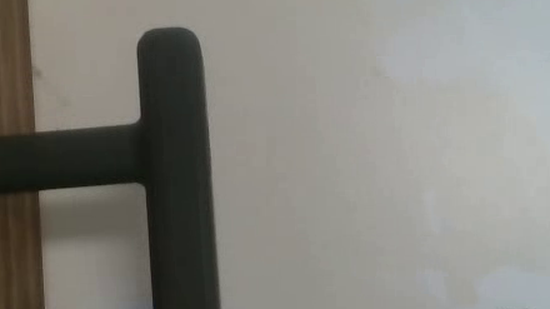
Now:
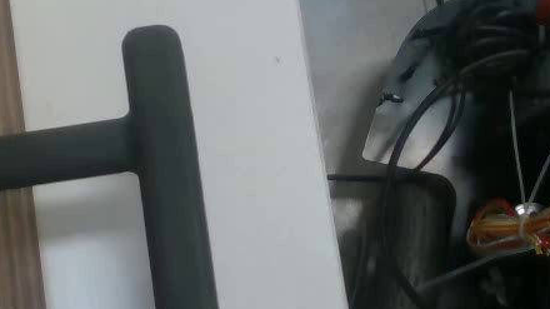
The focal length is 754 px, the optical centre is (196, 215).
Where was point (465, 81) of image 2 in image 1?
out of view
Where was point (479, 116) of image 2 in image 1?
out of view
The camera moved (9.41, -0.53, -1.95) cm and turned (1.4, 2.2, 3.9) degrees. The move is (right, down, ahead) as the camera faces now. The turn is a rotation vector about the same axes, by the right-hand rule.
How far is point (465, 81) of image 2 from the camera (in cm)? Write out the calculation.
In image 1: out of view, so can't triangulate
Estimated depth ≈ 64.4 cm
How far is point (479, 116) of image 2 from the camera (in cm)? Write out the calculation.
In image 1: out of view, so can't triangulate
Estimated depth ≈ 65.0 cm
